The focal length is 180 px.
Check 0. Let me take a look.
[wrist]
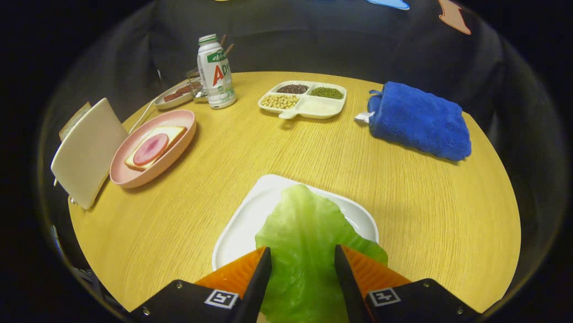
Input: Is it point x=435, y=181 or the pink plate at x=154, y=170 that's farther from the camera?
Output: Comparing the pink plate at x=154, y=170 and point x=435, y=181, the more distant object is the pink plate at x=154, y=170.
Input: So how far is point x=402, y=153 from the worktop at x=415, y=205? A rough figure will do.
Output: Point x=402, y=153 and the worktop at x=415, y=205 sit about 94 mm from each other.
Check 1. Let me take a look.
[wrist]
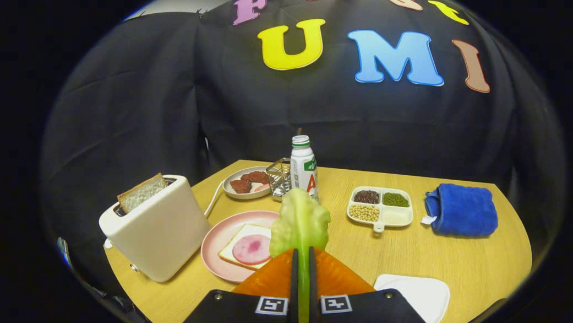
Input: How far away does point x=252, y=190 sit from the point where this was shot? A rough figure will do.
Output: Point x=252, y=190 lies at roughly 573 mm from the camera.
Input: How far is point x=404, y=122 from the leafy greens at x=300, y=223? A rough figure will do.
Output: The estimated distance from the leafy greens at x=300, y=223 to point x=404, y=122 is 638 mm.
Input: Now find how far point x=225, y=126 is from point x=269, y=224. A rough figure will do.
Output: The straight-line distance between point x=269, y=224 and point x=225, y=126 is 709 mm.
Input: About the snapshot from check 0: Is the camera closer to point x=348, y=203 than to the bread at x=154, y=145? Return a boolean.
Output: True
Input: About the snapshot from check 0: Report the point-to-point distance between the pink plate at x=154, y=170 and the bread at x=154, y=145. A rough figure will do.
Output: The distance of the pink plate at x=154, y=170 from the bread at x=154, y=145 is about 72 mm.
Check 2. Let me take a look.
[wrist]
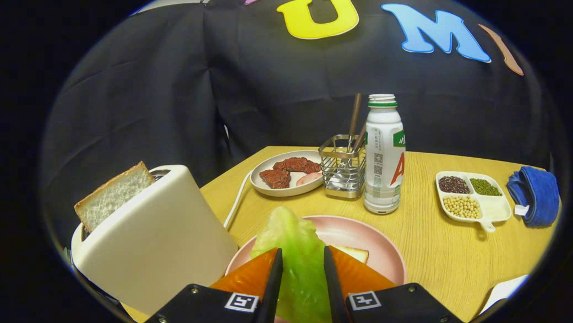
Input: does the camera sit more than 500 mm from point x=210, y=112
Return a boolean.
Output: True
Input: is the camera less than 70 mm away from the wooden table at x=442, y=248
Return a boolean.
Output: False
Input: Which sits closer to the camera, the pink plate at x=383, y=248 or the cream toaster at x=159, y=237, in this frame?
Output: Of the cream toaster at x=159, y=237 and the pink plate at x=383, y=248, the one nearer the lens is the cream toaster.
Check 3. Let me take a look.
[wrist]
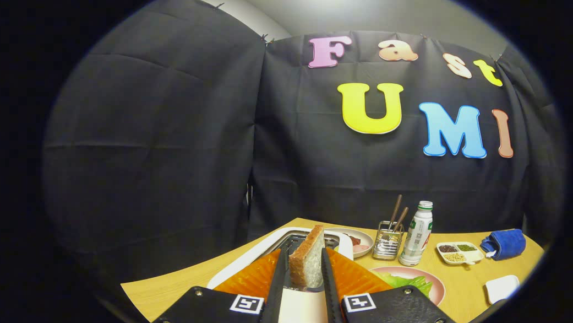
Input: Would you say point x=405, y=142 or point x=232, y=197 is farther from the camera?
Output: Of point x=405, y=142 and point x=232, y=197, the one farther from the camera is point x=232, y=197.
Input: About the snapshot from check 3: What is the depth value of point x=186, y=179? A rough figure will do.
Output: Point x=186, y=179 sits 657 mm from the camera.
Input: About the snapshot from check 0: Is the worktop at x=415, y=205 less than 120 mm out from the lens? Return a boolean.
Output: False
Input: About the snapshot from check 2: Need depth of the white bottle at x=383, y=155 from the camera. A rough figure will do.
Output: Measured from the camera, the white bottle at x=383, y=155 is 211 mm away.
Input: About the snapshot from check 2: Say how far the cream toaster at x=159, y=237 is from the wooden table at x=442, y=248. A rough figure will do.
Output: The cream toaster at x=159, y=237 and the wooden table at x=442, y=248 are 332 mm apart.
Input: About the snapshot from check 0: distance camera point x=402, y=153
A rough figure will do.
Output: The estimated depth of point x=402, y=153 from the camera is 222 mm.
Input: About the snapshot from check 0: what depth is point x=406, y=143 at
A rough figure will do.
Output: The estimated depth of point x=406, y=143 from the camera is 226 mm.
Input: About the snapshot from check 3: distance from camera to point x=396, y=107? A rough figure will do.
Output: Looking through the camera, point x=396, y=107 is about 689 mm away.
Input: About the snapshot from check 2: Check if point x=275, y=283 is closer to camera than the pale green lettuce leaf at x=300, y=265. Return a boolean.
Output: True
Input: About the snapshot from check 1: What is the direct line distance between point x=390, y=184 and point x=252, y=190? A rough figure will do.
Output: A straight line from point x=390, y=184 to point x=252, y=190 would be 441 mm long.
